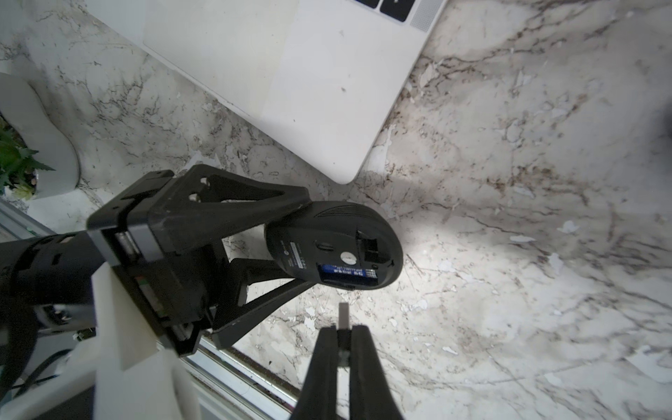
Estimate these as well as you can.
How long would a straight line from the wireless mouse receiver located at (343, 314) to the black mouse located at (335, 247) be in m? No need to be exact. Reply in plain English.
roughly 0.04 m
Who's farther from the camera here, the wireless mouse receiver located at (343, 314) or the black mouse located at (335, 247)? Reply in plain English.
The black mouse sits farther back.
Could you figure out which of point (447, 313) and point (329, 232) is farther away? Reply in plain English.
Point (447, 313) sits farther back.
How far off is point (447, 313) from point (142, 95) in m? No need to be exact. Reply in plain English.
Around 0.32 m, point to point.
